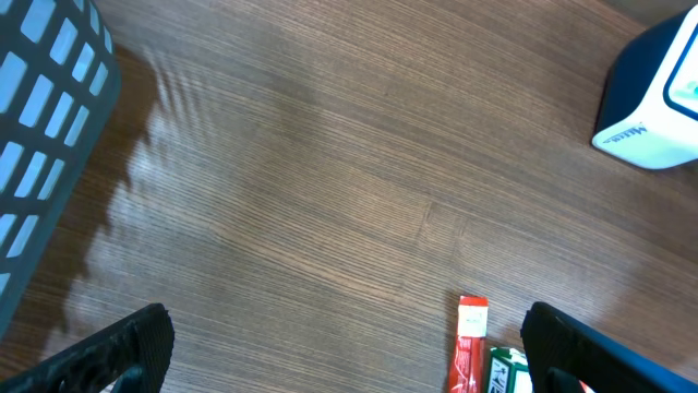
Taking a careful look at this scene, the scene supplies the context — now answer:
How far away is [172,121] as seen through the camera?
28.8 cm

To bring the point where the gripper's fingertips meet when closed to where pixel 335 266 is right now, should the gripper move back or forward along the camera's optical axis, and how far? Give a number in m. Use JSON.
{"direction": "forward", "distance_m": 0.200}

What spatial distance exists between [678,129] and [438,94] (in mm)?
207

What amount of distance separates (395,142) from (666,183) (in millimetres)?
298

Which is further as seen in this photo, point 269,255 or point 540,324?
point 269,255

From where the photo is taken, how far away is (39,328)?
0.253m

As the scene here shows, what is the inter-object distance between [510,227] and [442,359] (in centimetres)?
13.4

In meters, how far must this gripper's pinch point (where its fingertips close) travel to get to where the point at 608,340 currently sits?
0.059

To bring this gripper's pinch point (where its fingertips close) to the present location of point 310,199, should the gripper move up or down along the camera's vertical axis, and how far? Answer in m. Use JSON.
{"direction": "up", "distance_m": 0.032}

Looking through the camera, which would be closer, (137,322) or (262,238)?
(137,322)

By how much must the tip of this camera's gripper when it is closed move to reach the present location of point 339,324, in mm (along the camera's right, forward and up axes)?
(-8, 194, -70)

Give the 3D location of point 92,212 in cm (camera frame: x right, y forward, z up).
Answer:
(-19.8, 26.9, -1.1)

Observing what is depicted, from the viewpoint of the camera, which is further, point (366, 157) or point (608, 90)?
point (608, 90)

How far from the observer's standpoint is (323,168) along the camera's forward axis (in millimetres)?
304

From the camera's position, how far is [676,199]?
1.206 feet

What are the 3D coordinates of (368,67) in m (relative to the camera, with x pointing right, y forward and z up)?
(0.016, 0.324, 0.119)

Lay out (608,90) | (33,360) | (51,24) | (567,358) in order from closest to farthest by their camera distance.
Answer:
(567,358)
(51,24)
(33,360)
(608,90)

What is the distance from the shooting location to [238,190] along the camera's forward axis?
29.0 cm

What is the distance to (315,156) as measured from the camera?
305mm

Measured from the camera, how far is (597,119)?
36.1 cm

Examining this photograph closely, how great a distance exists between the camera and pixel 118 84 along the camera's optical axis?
0.874 ft

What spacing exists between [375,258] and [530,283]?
149mm

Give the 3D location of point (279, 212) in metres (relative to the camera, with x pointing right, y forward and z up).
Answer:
(-0.058, 0.293, -0.012)

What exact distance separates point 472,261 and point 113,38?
35.9 centimetres

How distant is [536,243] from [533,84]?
0.159 meters

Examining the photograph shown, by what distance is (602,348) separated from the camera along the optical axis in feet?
0.222

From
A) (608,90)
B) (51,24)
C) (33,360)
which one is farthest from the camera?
(608,90)
